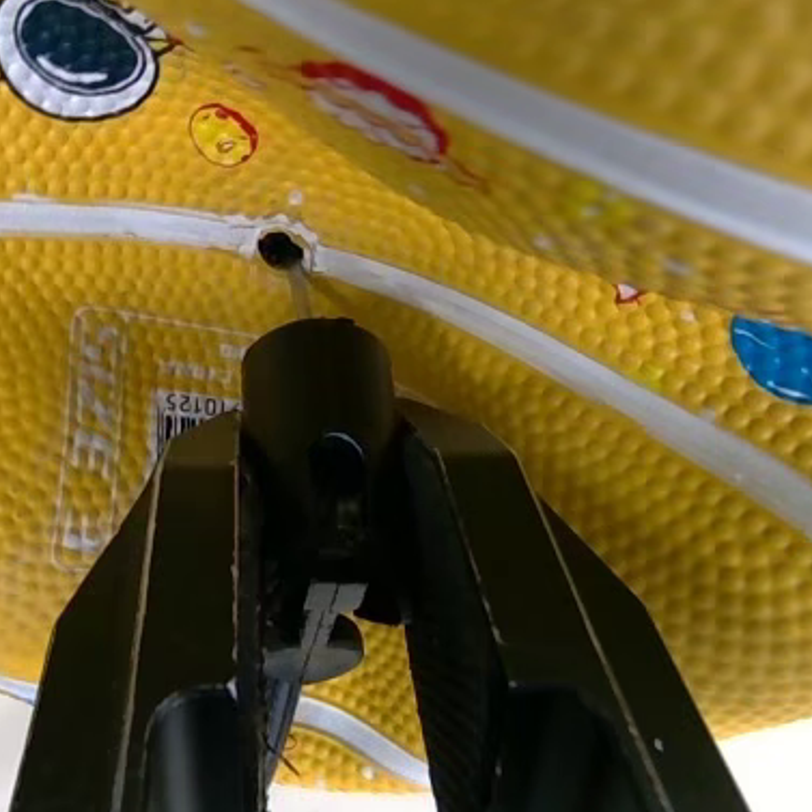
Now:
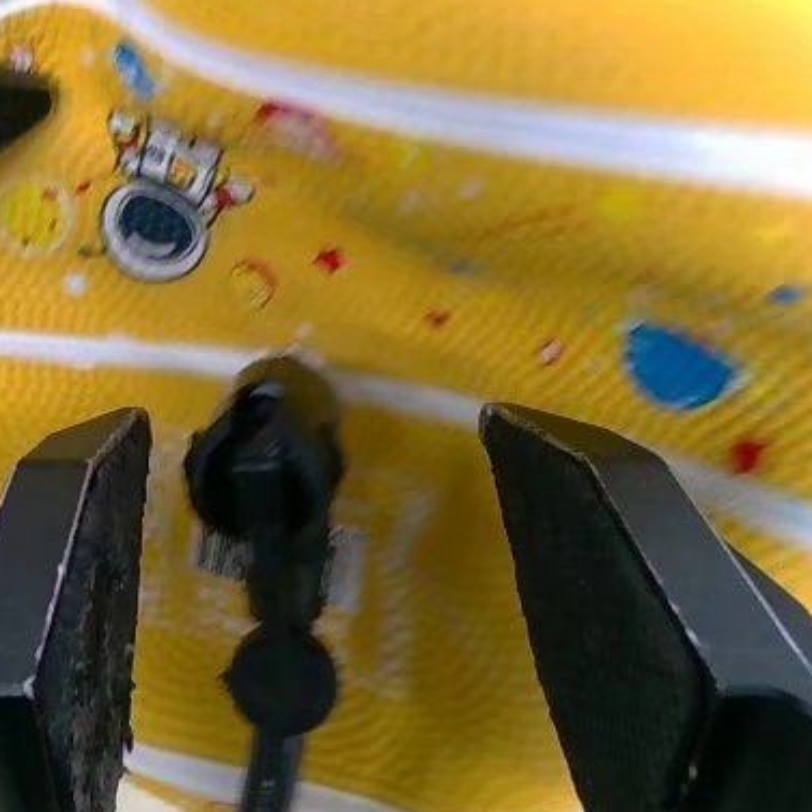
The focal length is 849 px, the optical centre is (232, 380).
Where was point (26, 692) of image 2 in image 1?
on the gripper
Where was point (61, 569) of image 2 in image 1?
on the gripper
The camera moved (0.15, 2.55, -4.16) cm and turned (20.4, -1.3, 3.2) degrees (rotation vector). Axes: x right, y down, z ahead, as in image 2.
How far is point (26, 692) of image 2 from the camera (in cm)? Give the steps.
Same point in image 1: it moves with the camera, so can't triangulate
Depth ≈ 5.8 cm
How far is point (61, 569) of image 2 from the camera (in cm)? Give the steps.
Same point in image 1: it moves with the camera, so can't triangulate
Depth ≈ 6.7 cm
